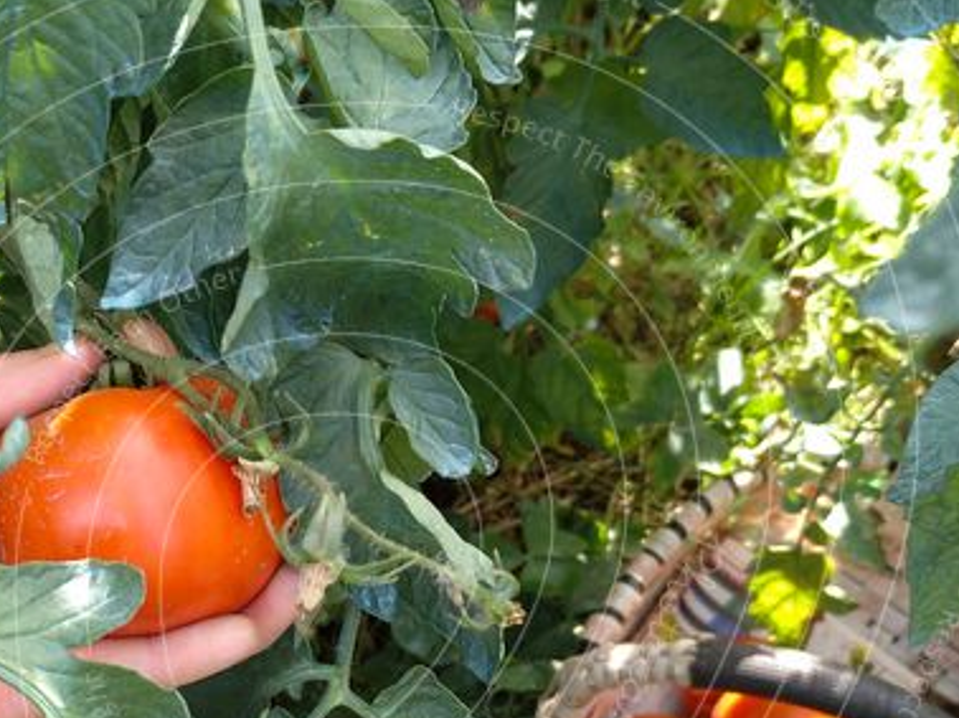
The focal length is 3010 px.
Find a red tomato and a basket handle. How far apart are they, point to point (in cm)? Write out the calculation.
Red tomato: at (138, 506), depth ≈ 87.8 cm
Basket handle: at (868, 714), depth ≈ 135.0 cm
Difference in the image plane ≈ 30.8 cm
Depth difference = 135.0 - 87.8 = 47.2 cm
Straight-line distance = √(difference in the image plane² + depth difference²) = √(30.8² + 47.2²) = 56.4 cm
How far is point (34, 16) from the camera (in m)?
0.73
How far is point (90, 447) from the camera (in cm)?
88.0
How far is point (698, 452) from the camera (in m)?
1.40
